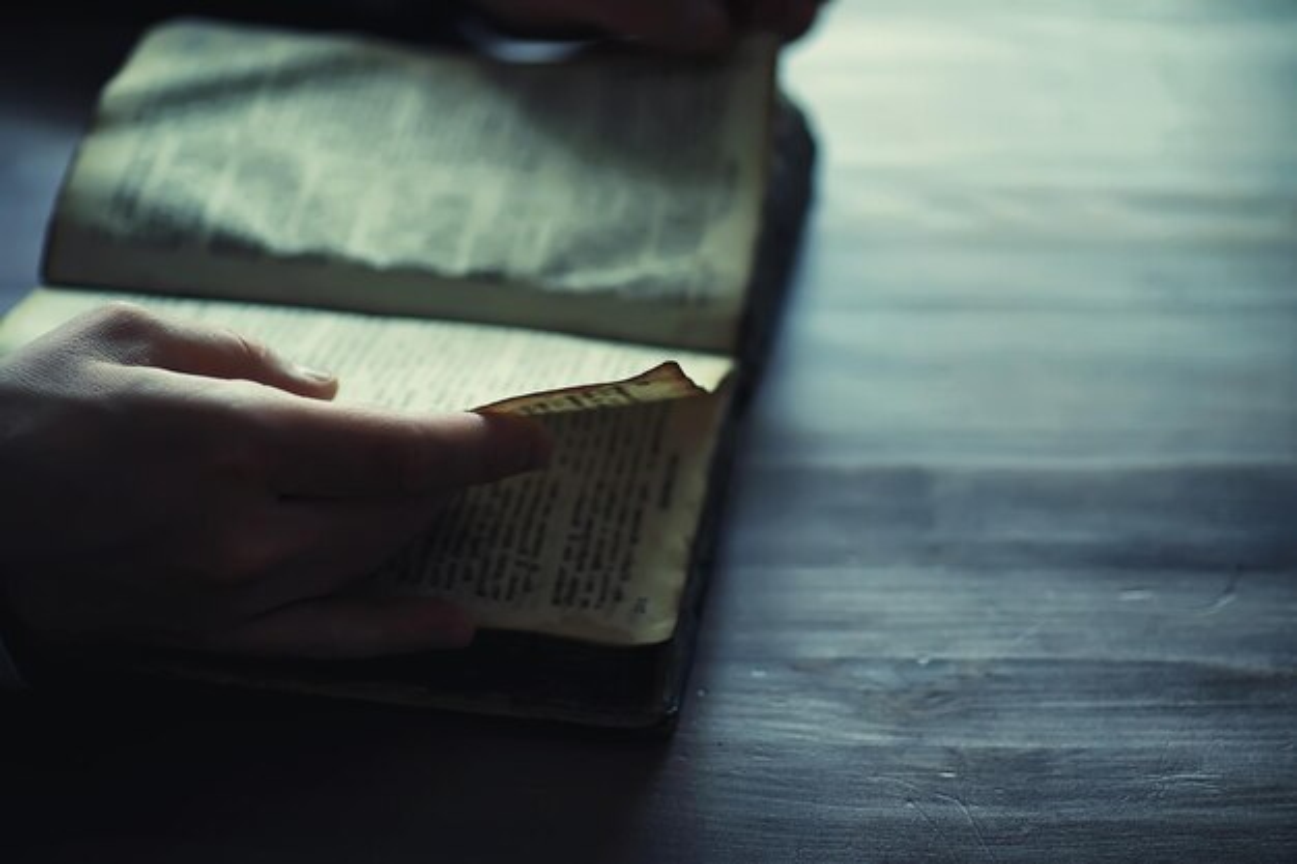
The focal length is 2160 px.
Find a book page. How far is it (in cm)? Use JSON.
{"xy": [425, 185], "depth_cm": 54.0}
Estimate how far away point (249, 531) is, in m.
0.429
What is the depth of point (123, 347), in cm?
44.6
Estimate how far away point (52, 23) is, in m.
0.638
